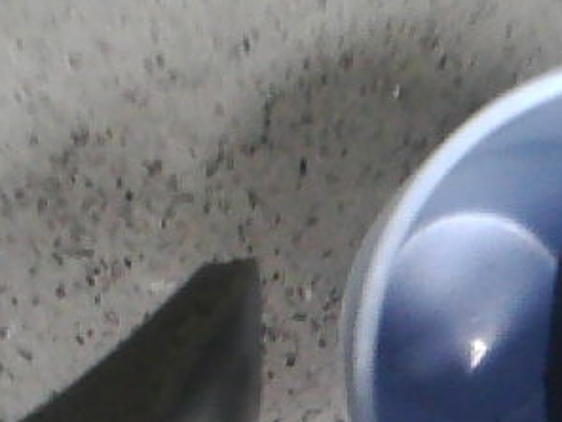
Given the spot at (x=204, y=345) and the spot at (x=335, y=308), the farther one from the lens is the spot at (x=335, y=308).
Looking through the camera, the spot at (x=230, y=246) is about 21.6 cm away.
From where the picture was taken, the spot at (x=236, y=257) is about 21.6 cm away.
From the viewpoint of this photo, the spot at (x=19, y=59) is 21.5 cm away.
